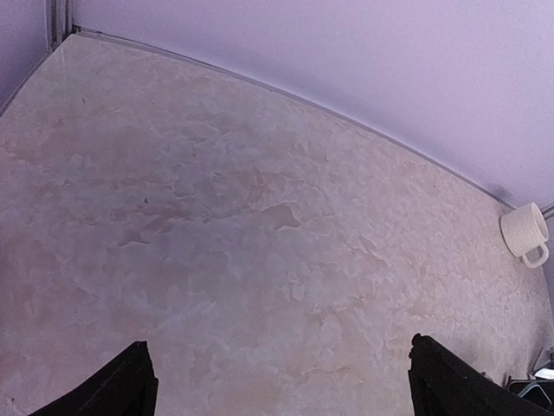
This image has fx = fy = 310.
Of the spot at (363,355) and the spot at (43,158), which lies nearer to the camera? spot at (43,158)
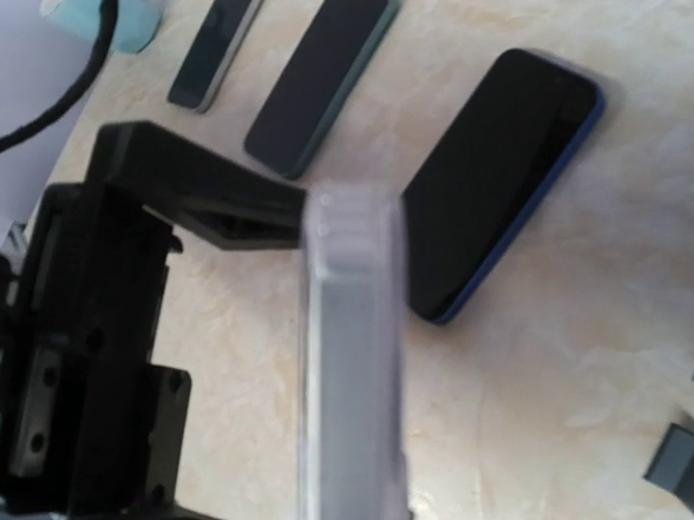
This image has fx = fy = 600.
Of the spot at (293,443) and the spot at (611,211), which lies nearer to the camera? spot at (611,211)
